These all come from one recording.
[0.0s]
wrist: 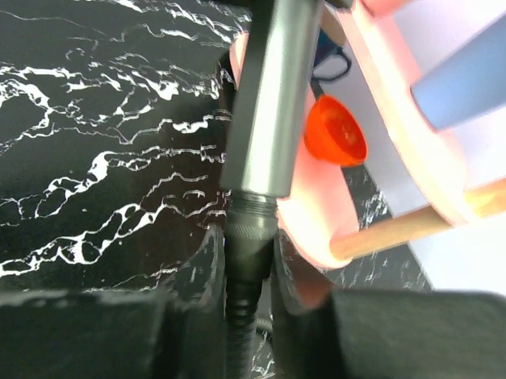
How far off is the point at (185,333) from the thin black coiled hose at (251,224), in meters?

0.071 m.

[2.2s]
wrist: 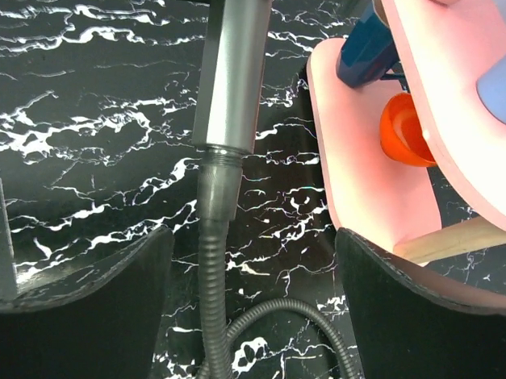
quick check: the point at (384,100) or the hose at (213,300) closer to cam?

The hose at (213,300).

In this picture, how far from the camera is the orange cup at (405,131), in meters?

0.453 m.

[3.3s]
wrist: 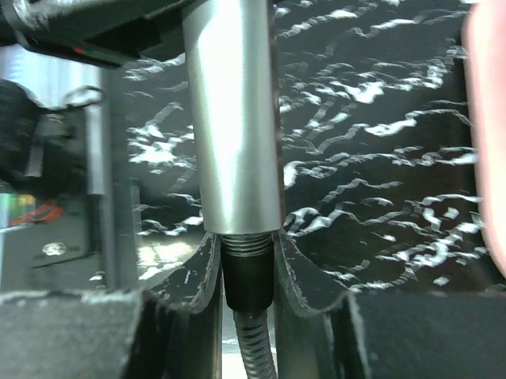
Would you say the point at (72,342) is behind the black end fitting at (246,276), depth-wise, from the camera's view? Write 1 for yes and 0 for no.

0

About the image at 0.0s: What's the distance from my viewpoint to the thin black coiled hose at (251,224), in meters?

0.118 m.

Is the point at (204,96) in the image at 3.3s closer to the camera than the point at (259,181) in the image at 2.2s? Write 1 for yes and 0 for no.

1

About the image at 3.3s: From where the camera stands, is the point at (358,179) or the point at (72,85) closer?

The point at (358,179).

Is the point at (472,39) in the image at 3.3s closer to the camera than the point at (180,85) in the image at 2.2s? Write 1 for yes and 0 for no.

1

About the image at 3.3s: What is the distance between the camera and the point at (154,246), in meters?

0.341 m.

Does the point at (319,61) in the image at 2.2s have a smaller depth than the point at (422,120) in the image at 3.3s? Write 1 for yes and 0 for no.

0

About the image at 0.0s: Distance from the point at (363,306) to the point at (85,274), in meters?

0.256 m.

